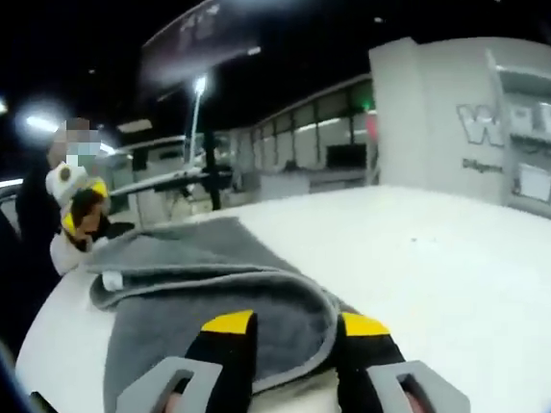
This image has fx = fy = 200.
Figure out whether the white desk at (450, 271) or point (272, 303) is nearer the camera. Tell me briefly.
Looks like point (272, 303).
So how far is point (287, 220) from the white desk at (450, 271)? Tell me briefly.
I'd say 325 mm.
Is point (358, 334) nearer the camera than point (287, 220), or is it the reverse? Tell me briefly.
Point (358, 334) sits closer.
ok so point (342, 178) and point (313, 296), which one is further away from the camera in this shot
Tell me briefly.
Point (342, 178) is deeper.
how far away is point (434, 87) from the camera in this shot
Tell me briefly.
Approximately 1558 mm.
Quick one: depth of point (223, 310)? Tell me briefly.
Roughly 135 mm.
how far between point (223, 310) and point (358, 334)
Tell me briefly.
They're about 101 mm apart.
